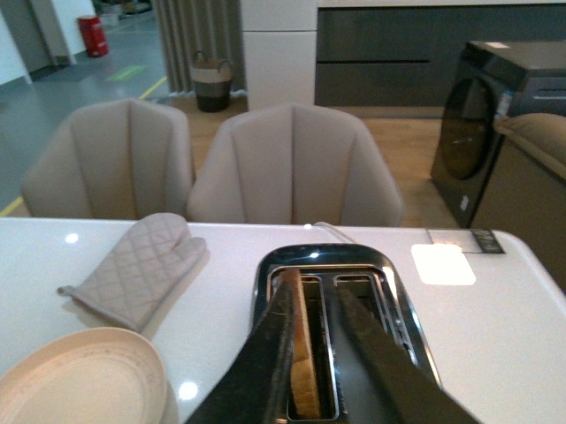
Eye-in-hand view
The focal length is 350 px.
pixel (225, 200) behind the toaster seen at (402, 309) (depth):
50.6 cm.
pixel (147, 153) depth value:
91.8 cm.
pixel (542, 276) behind pixel (209, 352) (depth):
12.1 cm.
farther one between pixel (545, 278) and pixel (551, 339):
Pixel (545, 278).
the toaster seen at (402, 309) to pixel (28, 405) straight line:
46.7 cm.
distance camera to pixel (28, 405):
43.6 cm.
pixel (225, 200) distance from pixel (545, 278):
66.1 cm.
